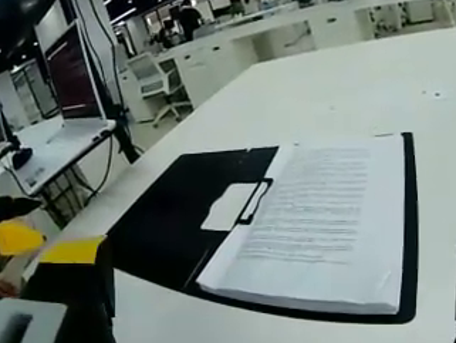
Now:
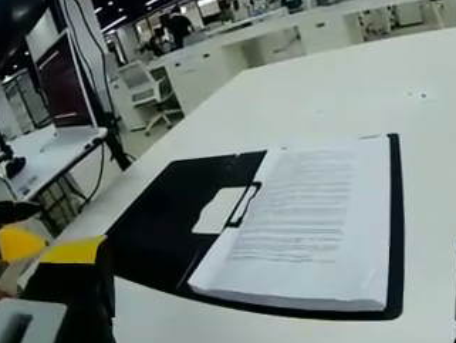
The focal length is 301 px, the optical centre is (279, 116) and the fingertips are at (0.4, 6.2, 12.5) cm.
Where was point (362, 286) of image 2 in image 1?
[376, 289]
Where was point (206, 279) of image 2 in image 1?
[215, 278]
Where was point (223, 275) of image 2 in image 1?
[233, 274]
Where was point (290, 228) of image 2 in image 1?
[302, 227]
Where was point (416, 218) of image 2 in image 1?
[431, 219]
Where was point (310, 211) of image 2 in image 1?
[323, 210]
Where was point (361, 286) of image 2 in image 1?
[375, 289]
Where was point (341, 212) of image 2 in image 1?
[355, 212]
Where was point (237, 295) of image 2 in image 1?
[247, 295]
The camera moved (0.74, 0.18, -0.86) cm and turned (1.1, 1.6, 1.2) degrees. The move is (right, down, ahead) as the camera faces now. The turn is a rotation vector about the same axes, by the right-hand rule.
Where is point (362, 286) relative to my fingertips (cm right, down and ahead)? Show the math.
In image 1: (376, 289)
Lens distortion: too large to triangulate
Depth by eye ~ 23.7 cm
Right of the camera ~ 7.6 cm
Down from the camera ~ 15.7 cm
Offset = (right, down, depth) - fingertips = (7.6, 15.7, 23.7) - (0.4, 6.2, 12.5) = (7.2, 9.5, 11.2) cm
Between the fingers? no
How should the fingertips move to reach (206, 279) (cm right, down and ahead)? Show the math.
In image 1: (215, 278)
Lens distortion: too large to triangulate
Depth by eye ~ 30.0 cm
Right of the camera ~ -8.3 cm
Down from the camera ~ 18.7 cm
Offset = (right, down, depth) - fingertips = (-8.3, 18.7, 30.0) - (0.4, 6.2, 12.5) = (-8.7, 12.5, 17.5) cm
Between the fingers? no
